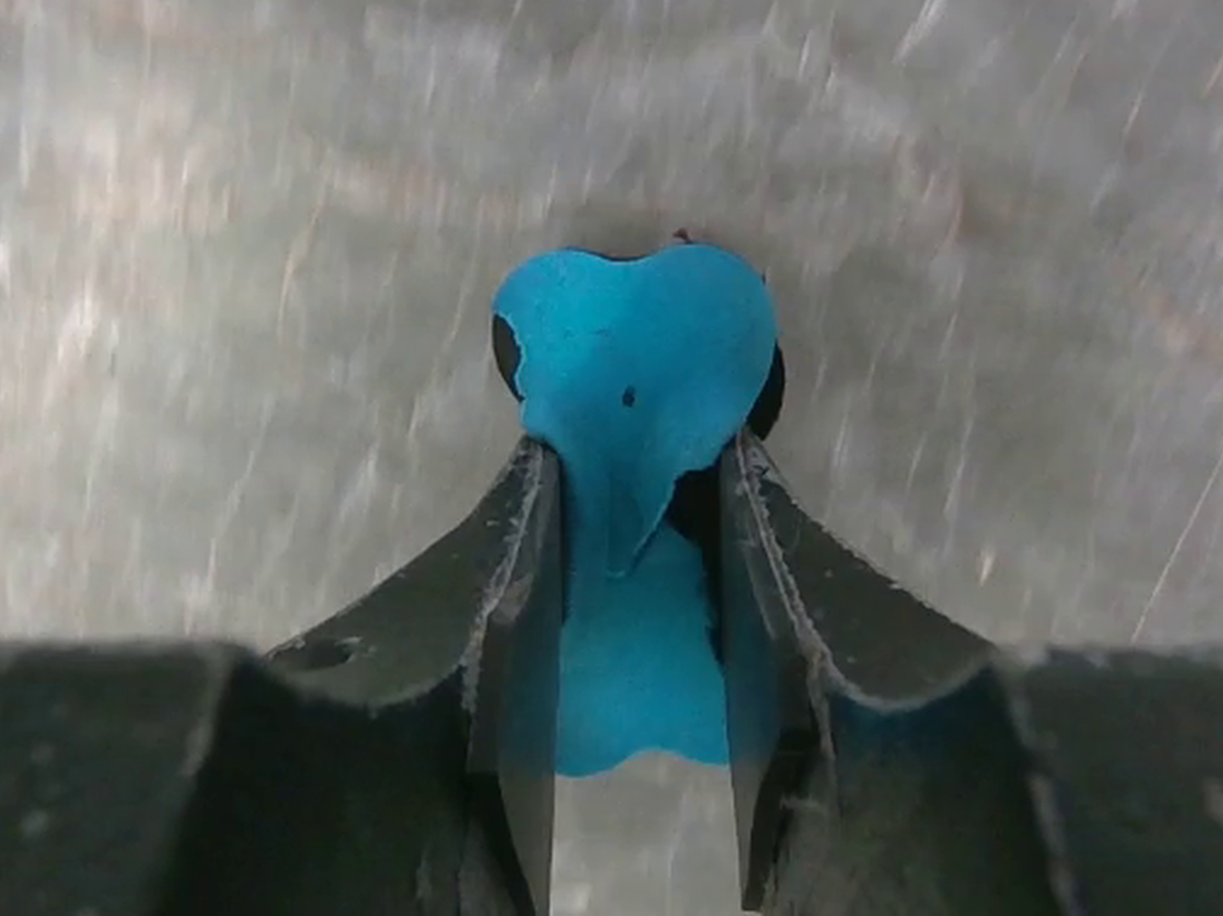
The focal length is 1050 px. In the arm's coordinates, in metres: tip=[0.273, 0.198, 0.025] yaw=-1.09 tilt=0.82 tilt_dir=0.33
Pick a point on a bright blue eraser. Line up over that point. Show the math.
Bright blue eraser: pixel (635, 350)
Spot straight below the gripper: (647, 455)
Error right in the picture ≈ -0.004 m
Error up in the picture ≈ 0.017 m
Picture right, in the arm's axes = (cos(yaw), sin(yaw)) = (cos(-1.09), sin(-1.09)) = (0.462, -0.887)
Picture up, in the arm's axes = (-sin(yaw), cos(yaw)) = (0.887, 0.462)
Move = error right × picture right + error up × picture up = -0.004 × (0.462, -0.887) + 0.017 × (0.887, 0.462) = (0.013, 0.011) m
New position = tip + move = (0.273, 0.198) + (0.013, 0.011) = (0.286, 0.209) m
Distance to move = √(0.013² + 0.011²) = 0.017 m
Lined up before moving (within 0.02 m)? 0.017 < 0.02, so yes
